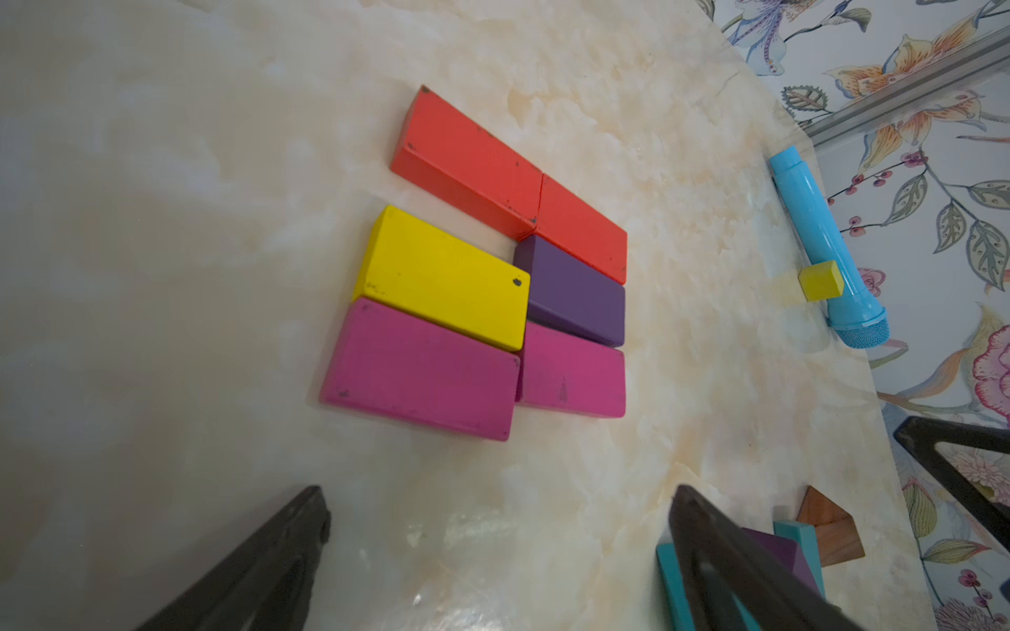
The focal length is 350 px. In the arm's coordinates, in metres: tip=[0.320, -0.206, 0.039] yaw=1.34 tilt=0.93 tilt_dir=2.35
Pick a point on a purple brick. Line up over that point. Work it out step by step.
Purple brick: pixel (576, 301)
Where the gripper would land: (447, 489)
Gap right in the image ≈ 0.051 m
Gap up in the image ≈ 0.066 m
Image right, in the arm's axes = (cos(yaw), sin(yaw)) = (cos(1.34), sin(1.34)) = (0.229, 0.973)
Image up, in the arm's axes = (-sin(yaw), cos(yaw)) = (-0.973, 0.229)
Move = gap right · image right + gap up · image up = 0.051 · (0.229, 0.973) + 0.066 · (-0.973, 0.229) = (-0.053, 0.065) m
Target = tip + move = (0.320, -0.206) + (-0.053, 0.065) = (0.267, -0.141) m
Distance to move = √((-0.053)² + 0.065²) = 0.084 m
Lined up before moving (within 0.02 m)? 0.084 ≥ 0.02, so no
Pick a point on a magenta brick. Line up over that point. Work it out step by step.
Magenta brick: pixel (408, 371)
Where the gripper would land: (447, 489)
Gap right in the image ≈ -0.022 m
Gap up in the image ≈ 0.034 m
Image right, in the arm's axes = (cos(yaw), sin(yaw)) = (cos(1.34), sin(1.34)) = (0.229, 0.973)
Image up, in the arm's axes = (-sin(yaw), cos(yaw)) = (-0.973, 0.229)
Move = gap right · image right + gap up · image up = -0.022 · (0.229, 0.973) + 0.034 · (-0.973, 0.229) = (-0.038, -0.014) m
Target = tip + move = (0.320, -0.206) + (-0.038, -0.014) = (0.282, -0.220) m
Distance to move = √((-0.038)² + (-0.014)²) = 0.040 m
Lined up before moving (within 0.02 m)? 0.040 ≥ 0.02, so no
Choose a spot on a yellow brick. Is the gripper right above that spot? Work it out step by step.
Yellow brick: pixel (426, 272)
Where the gripper would land: (447, 489)
Gap right in the image ≈ -0.019 m
Gap up in the image ≈ 0.063 m
Image right, in the arm's axes = (cos(yaw), sin(yaw)) = (cos(1.34), sin(1.34)) = (0.229, 0.973)
Image up, in the arm's axes = (-sin(yaw), cos(yaw)) = (-0.973, 0.229)
Move = gap right · image right + gap up · image up = -0.019 · (0.229, 0.973) + 0.063 · (-0.973, 0.229) = (-0.066, -0.004) m
Target = tip + move = (0.320, -0.206) + (-0.066, -0.004) = (0.254, -0.210) m
Distance to move = √((-0.066)² + (-0.004)²) = 0.066 m
Lined up (within 0.02 m)? 0.066 ≥ 0.02, so no
